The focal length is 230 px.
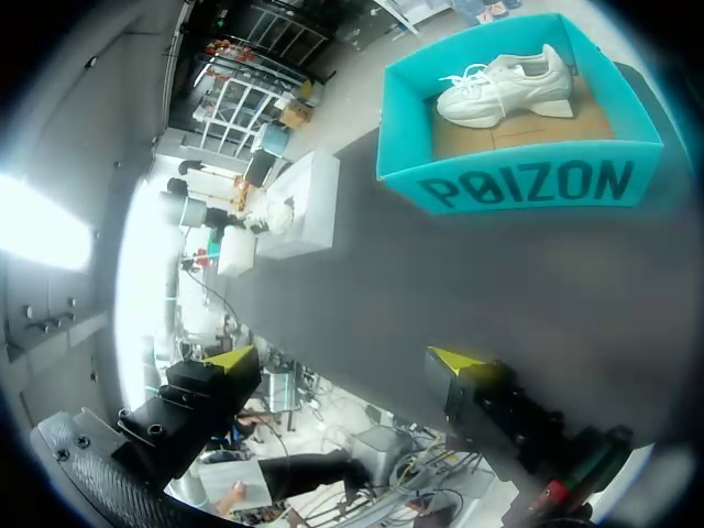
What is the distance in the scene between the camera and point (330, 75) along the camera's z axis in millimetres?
2694

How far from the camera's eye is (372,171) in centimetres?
56.4

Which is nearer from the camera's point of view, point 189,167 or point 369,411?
point 369,411

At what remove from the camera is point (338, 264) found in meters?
0.614

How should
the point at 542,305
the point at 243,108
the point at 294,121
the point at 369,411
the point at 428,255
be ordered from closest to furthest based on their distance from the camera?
the point at 542,305 < the point at 428,255 < the point at 369,411 < the point at 294,121 < the point at 243,108

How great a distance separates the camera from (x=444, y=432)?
30.8 cm

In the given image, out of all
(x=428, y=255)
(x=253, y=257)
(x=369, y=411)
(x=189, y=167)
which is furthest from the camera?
(x=189, y=167)

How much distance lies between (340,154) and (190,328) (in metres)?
4.157

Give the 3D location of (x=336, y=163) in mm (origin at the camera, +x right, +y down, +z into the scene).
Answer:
(-28, -318, 677)

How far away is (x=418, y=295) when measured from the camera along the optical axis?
0.414 metres

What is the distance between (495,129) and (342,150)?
0.492 meters

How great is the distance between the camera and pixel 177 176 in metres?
3.577

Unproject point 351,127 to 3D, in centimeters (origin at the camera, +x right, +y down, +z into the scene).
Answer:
(6.4, -137.7, 202.3)

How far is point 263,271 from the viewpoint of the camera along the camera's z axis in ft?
3.494

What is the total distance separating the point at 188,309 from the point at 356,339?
413.3cm

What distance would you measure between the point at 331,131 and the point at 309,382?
8.568ft

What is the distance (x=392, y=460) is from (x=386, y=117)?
1.369 meters

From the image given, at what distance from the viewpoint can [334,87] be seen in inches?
98.25

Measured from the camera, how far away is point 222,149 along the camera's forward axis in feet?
13.252

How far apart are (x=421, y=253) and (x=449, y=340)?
0.553 feet

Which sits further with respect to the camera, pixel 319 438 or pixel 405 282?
pixel 319 438

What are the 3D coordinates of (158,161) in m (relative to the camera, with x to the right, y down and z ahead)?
(-3.830, -2.145, 3.271)

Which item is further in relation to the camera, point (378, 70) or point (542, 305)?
point (378, 70)
